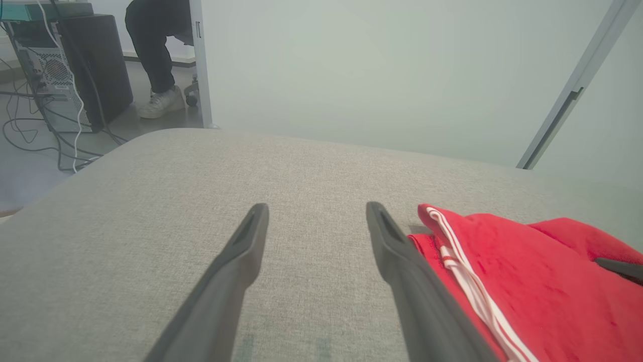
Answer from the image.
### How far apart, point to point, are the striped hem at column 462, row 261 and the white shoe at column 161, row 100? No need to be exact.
Approx. 66 inches.

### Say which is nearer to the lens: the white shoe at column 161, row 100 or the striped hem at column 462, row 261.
The striped hem.

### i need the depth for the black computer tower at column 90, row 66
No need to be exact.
Approx. 31 inches.

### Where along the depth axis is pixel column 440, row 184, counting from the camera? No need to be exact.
Approx. 13 inches.

